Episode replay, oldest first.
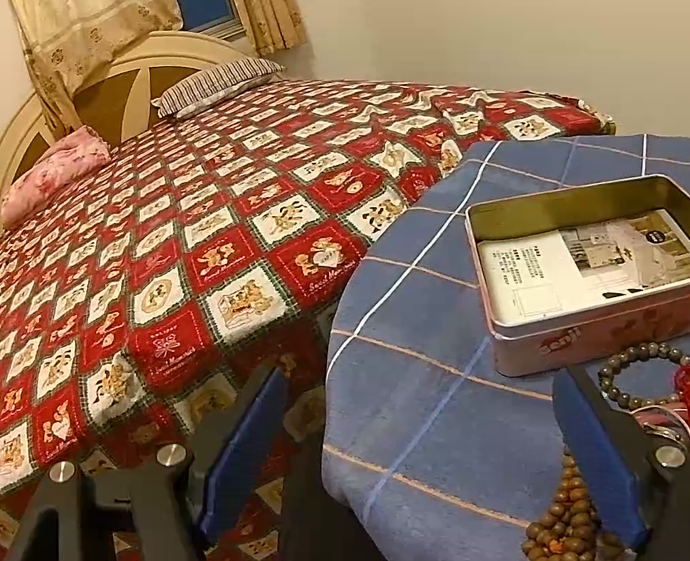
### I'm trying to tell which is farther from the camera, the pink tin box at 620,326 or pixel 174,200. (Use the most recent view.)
pixel 174,200

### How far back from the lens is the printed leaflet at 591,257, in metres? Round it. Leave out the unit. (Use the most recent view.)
0.31

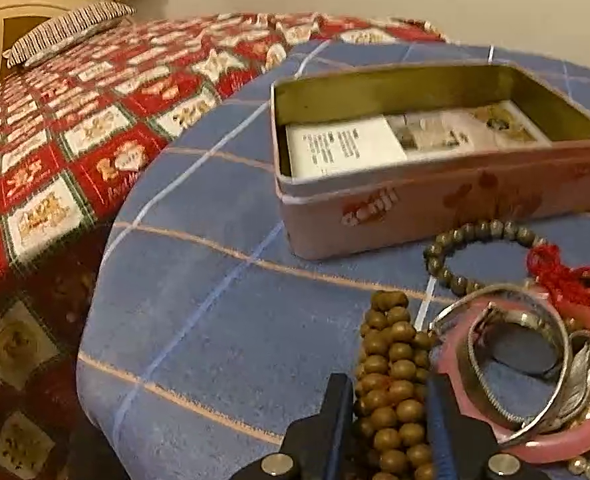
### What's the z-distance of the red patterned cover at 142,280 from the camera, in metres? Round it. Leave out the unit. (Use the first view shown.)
0.53

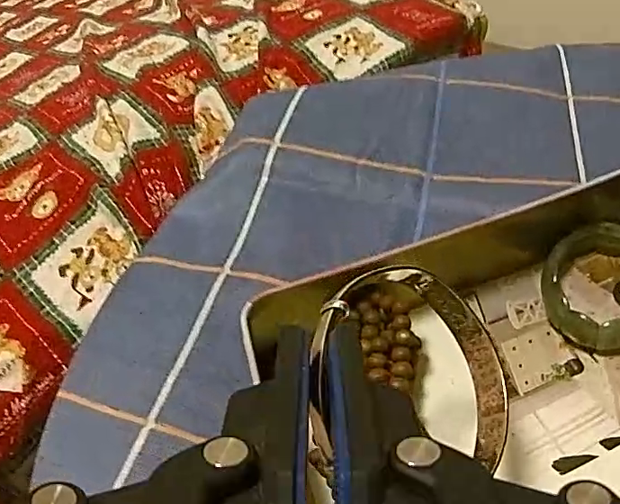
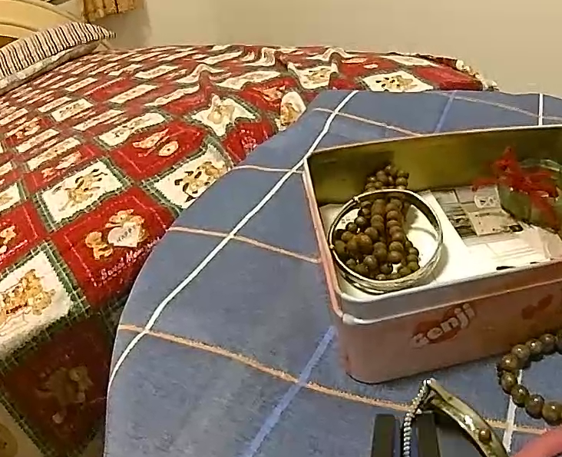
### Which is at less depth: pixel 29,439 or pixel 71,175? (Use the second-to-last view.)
pixel 29,439

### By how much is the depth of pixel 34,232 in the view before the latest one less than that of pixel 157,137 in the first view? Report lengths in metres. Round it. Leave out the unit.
1.28

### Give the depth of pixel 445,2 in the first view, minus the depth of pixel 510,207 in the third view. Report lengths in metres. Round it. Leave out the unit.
1.35

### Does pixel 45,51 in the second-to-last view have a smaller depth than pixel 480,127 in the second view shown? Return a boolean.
False

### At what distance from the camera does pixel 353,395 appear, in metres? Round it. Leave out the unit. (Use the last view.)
0.19

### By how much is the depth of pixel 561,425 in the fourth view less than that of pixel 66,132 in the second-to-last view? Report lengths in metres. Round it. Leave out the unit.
0.26

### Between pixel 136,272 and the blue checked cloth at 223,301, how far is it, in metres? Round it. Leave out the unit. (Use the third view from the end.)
0.06

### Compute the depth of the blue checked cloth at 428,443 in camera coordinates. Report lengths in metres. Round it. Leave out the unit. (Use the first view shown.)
0.23

